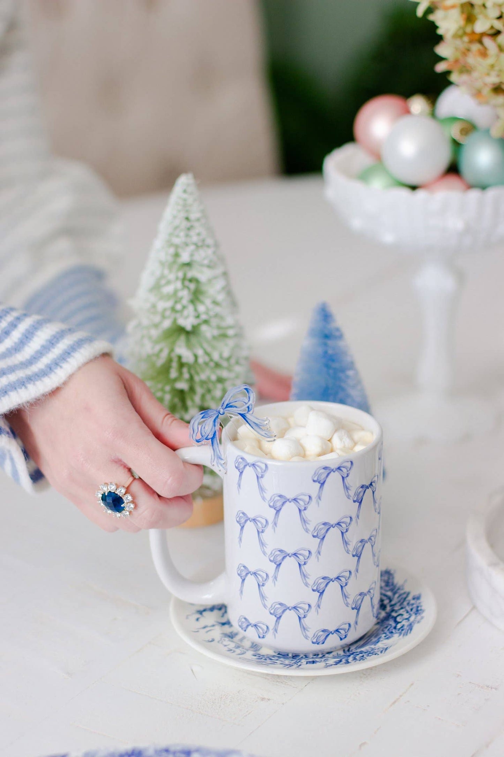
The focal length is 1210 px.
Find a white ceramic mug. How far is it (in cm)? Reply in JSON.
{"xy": [293, 541], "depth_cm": 66.8}
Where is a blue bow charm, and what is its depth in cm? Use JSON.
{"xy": [215, 418], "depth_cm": 68.3}
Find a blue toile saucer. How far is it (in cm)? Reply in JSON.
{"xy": [361, 654], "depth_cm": 68.6}
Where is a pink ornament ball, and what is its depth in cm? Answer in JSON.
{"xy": [378, 121], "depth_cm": 100.0}
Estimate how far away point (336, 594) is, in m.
0.679
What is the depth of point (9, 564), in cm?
79.6
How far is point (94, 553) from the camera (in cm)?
80.8
